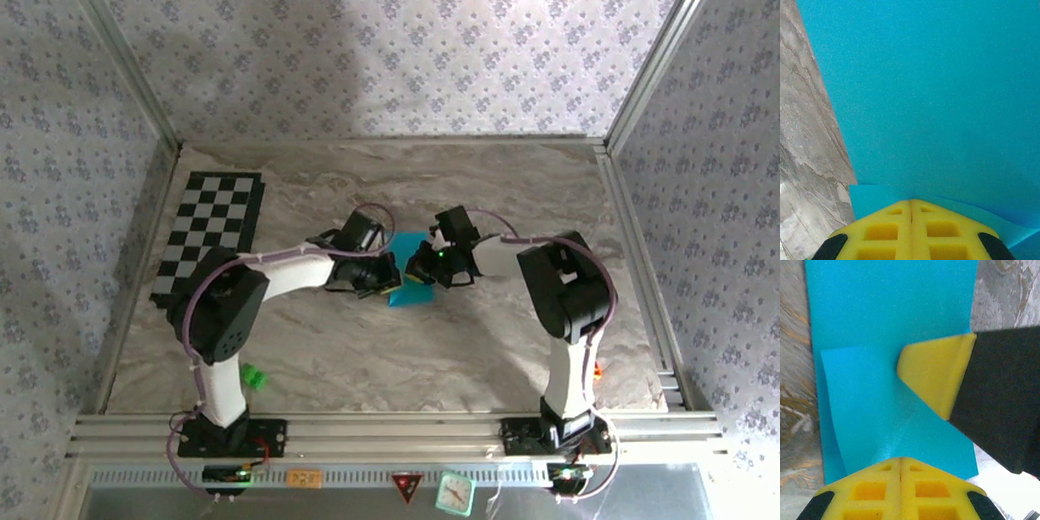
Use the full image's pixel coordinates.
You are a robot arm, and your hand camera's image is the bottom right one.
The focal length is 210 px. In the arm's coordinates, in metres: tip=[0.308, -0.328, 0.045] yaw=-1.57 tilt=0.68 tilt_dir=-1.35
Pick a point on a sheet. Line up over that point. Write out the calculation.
Sheet: pixel (883, 314)
Where the gripper would land: (870, 446)
Offset right in the picture ≈ 0.009 m
Offset up in the picture ≈ 0.065 m
Picture right, in the arm's axes = (cos(yaw), sin(yaw)) = (cos(-1.57), sin(-1.57)) = (0.001, -1.000)
Picture up, in the arm's axes = (-sin(yaw), cos(yaw)) = (1.000, 0.001)
Move = offset right × picture right + offset up × picture up = 0.009 × (0.001, -1.000) + 0.065 × (1.000, 0.001) = (0.065, -0.009) m
Target = tip + move = (0.308, -0.328) + (0.065, -0.009) = (0.373, -0.337) m
Distance to move = √(0.065² + (-0.009)²) = 0.066 m
Already lined up (within 0.02 m)? 0.066 ≥ 0.02, so no
